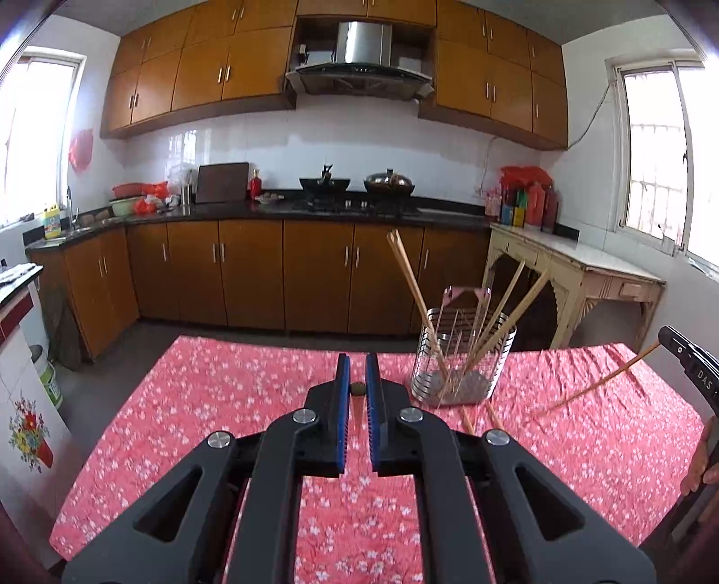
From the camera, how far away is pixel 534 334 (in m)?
1.218

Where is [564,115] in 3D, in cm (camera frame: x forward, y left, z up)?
(131.8, -154.5, 132.6)

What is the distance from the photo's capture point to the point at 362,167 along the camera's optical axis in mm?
1813

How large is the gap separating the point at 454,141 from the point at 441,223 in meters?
0.861

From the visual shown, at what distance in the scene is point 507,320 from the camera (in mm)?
374

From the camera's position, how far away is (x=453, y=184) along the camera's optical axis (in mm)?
1883

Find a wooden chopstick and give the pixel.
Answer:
(358, 390)

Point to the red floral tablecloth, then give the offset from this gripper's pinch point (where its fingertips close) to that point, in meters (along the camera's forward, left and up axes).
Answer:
(225, 404), offset (0.219, 0.195, -0.131)

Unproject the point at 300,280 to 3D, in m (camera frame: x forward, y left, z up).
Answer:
(1.512, 0.320, 0.065)

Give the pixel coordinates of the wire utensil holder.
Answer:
(463, 360)

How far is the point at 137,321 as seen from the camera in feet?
5.069

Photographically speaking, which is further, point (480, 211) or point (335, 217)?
point (480, 211)

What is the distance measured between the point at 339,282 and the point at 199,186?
4.296 ft

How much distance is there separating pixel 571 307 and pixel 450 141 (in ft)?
5.044

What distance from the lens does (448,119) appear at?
1.592 m

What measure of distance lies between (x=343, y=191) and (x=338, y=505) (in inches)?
63.14

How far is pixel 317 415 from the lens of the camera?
74 millimetres

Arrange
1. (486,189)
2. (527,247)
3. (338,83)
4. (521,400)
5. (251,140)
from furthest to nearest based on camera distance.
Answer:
(486,189) > (251,140) > (338,83) > (527,247) > (521,400)

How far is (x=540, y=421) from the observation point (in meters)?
0.342

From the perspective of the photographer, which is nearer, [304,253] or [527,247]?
[527,247]
